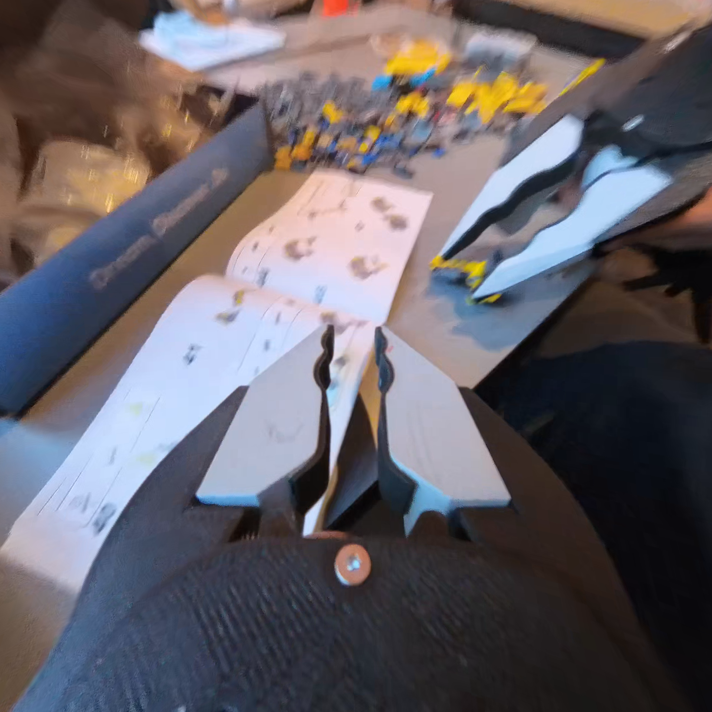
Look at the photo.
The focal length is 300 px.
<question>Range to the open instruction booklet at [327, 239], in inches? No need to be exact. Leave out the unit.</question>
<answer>10</answer>
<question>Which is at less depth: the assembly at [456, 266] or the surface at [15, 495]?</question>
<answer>surface at [15, 495]</answer>
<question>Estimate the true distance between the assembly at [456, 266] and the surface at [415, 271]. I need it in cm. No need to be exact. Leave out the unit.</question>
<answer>3</answer>
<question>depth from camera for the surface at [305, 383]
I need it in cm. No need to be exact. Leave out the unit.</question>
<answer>9</answer>
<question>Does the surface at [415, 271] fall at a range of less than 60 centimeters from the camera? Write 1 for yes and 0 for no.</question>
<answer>1</answer>
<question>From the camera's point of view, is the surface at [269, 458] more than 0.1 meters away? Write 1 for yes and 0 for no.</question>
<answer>0</answer>
